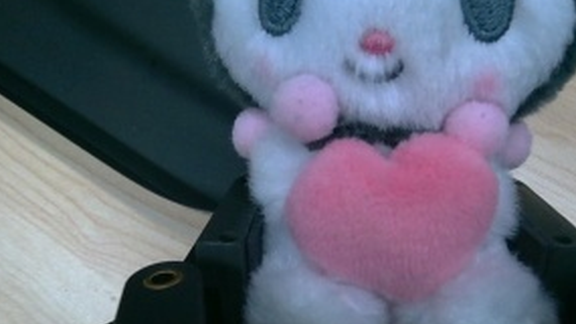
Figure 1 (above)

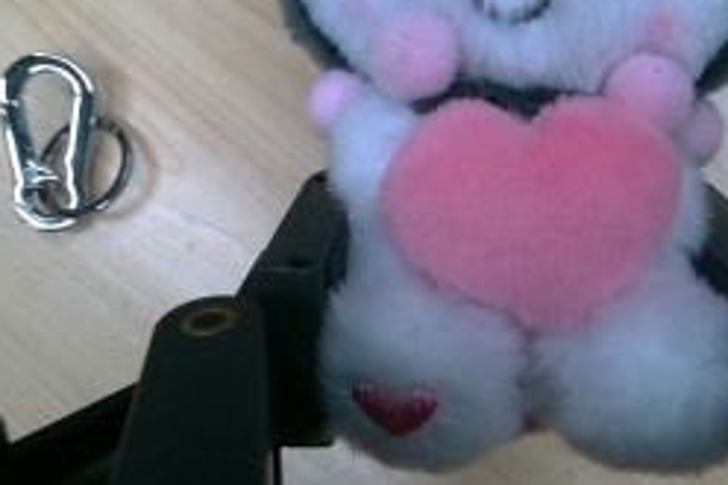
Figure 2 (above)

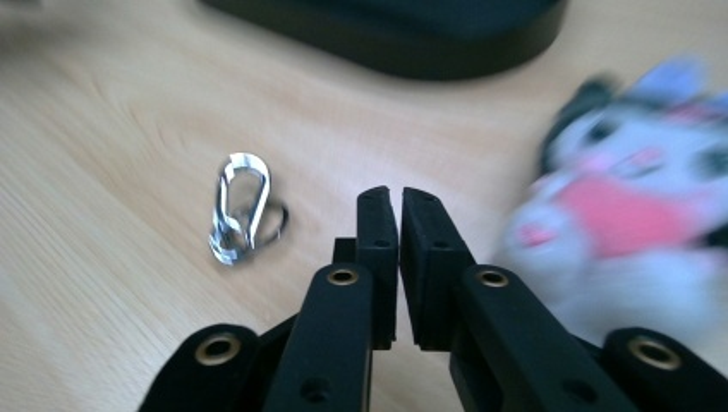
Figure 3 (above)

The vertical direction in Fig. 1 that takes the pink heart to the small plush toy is up.
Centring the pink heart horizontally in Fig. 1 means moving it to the left.
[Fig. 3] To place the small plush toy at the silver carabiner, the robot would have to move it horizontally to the left in the image.
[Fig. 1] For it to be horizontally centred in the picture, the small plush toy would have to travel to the left.
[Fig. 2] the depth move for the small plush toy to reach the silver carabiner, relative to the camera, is farther
